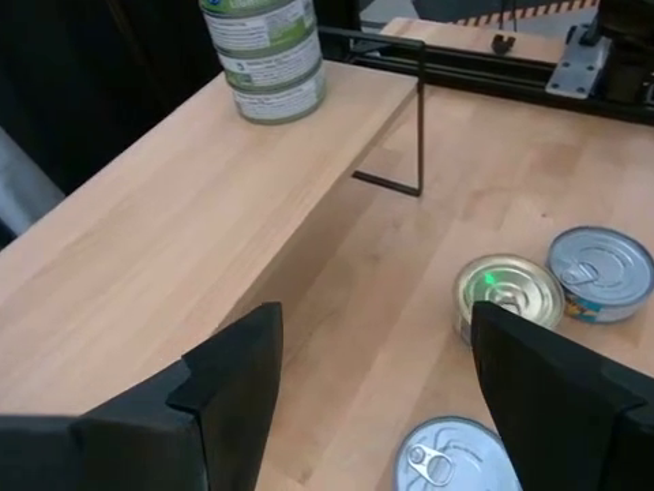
Operator: Check whether the silver-lidded tin near [453, 457] sits less than 600 mm away from the jaw tips.
Options: No | Yes
Robot: Yes
Operator: Relative to the gripper, how far over to the left or right is the gold-lidded tin near [504, 280]?
Options: left 138 mm | right 138 mm
Robot: right 138 mm
Operator: How far should I advance the hand so its fingertips are level with the blue-lidded tin near [601, 263]?
Options: 263 mm | 121 mm
Robot: 263 mm
Operator: Is the gripper more to the left than the blue-lidded tin near [601, 263] is?
Options: No | Yes
Robot: Yes
